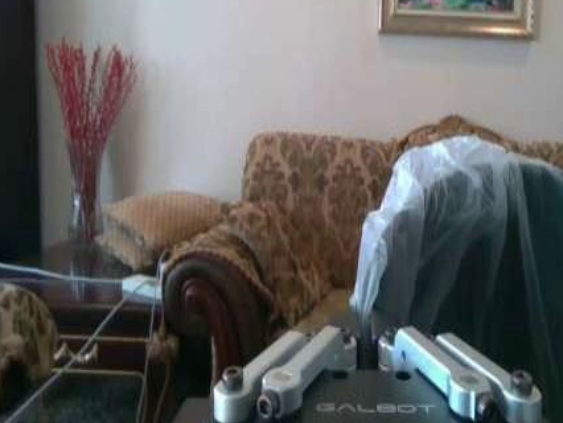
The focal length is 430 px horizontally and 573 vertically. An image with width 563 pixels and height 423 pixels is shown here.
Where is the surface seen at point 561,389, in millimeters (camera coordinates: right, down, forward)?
(165, 80, 239)

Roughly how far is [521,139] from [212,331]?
162.6 cm

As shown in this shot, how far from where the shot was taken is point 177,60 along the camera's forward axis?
226.6cm

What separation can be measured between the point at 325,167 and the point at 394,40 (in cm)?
65.4

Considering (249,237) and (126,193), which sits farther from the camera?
(126,193)

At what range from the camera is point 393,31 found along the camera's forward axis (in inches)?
81.61

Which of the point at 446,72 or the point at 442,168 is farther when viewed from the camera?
the point at 446,72

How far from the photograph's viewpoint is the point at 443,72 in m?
2.066

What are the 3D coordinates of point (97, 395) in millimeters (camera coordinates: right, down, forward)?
(-817, 615, 2074)

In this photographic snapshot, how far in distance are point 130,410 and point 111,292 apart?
1.771 ft

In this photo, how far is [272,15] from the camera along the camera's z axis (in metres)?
2.170

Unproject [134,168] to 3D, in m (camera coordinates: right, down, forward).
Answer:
(-0.762, -0.174, 2.346)

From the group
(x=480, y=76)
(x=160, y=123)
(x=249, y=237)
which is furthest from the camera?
(x=160, y=123)

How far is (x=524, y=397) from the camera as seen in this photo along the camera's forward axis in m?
0.124

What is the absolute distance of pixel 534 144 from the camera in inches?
71.06

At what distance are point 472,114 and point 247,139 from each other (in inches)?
45.46

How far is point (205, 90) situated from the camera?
225.5 cm

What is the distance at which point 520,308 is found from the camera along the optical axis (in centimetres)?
24.3

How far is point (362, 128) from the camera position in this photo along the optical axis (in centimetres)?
214.3

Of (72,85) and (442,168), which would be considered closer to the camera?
(442,168)

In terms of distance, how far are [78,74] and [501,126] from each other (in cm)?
208.3

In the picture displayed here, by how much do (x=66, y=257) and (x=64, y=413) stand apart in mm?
498

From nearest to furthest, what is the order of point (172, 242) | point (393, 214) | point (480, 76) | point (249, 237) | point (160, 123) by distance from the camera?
point (393, 214), point (249, 237), point (172, 242), point (480, 76), point (160, 123)
